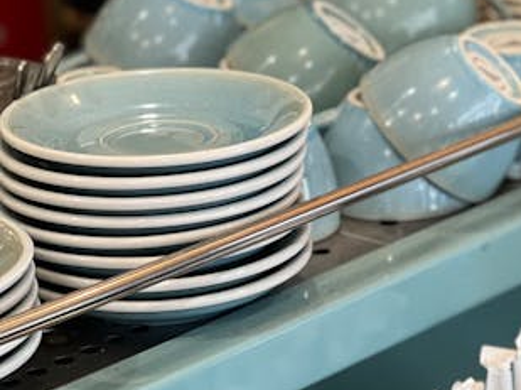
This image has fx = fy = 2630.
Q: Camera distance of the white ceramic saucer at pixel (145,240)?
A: 131 centimetres.
